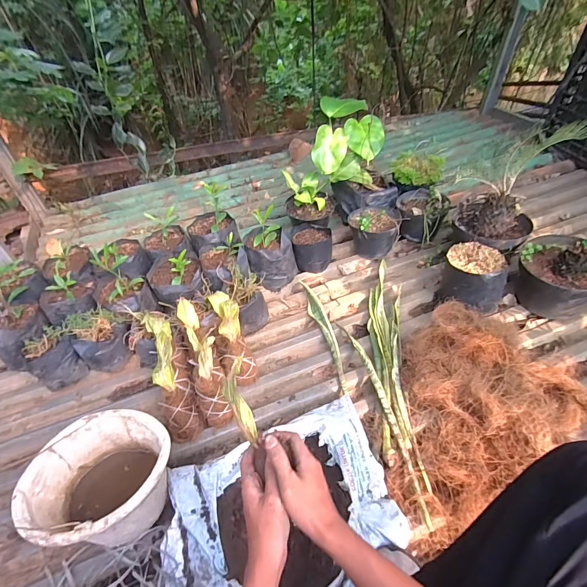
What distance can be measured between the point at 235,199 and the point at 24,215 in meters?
0.914

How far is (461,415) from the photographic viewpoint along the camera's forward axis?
0.720m

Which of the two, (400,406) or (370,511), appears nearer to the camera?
(370,511)

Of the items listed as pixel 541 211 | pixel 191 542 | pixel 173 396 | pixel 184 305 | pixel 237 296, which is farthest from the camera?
pixel 541 211

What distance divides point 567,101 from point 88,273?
77.27 inches

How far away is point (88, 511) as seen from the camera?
809 millimetres

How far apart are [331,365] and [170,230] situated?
0.671 meters

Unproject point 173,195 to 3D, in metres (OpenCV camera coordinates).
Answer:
(-0.541, -0.442, 1.609)

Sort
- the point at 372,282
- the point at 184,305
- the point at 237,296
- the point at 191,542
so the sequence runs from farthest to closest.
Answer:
the point at 372,282 > the point at 237,296 > the point at 184,305 > the point at 191,542

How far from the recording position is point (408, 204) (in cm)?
122.4

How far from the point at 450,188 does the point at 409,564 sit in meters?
1.309

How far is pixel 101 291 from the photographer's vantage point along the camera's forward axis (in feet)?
3.416

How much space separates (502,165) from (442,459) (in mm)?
759

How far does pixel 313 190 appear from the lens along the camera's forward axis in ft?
3.838

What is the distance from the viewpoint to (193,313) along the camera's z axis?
91.9cm

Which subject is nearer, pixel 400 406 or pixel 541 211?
pixel 400 406

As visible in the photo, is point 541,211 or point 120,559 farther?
point 541,211

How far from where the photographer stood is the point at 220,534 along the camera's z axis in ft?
2.106

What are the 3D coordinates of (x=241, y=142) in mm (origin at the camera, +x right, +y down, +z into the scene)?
(-257, -746, 1777)

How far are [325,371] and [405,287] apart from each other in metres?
0.371

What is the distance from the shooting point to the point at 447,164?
1532 millimetres

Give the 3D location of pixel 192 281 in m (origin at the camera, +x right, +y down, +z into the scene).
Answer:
(-0.291, -0.035, 1.036)

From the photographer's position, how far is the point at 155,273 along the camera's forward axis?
104.8 centimetres
